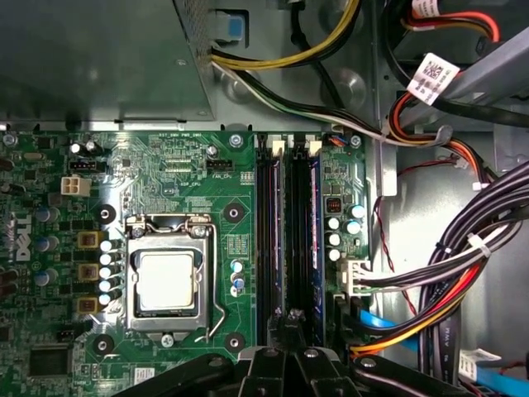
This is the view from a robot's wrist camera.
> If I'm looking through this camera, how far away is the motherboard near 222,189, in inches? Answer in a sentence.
The camera is separated from the motherboard near 222,189 by 7.7 in.
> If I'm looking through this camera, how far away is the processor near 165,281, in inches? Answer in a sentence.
The camera is separated from the processor near 165,281 by 7.3 in.
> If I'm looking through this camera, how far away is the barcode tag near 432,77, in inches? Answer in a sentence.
The camera is separated from the barcode tag near 432,77 by 5.1 in.
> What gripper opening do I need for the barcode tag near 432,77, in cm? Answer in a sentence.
The barcode tag near 432,77 is roughly 1.3 cm across.
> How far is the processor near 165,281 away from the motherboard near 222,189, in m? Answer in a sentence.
From the processor near 165,281 to the motherboard near 222,189 it is 0.062 m.
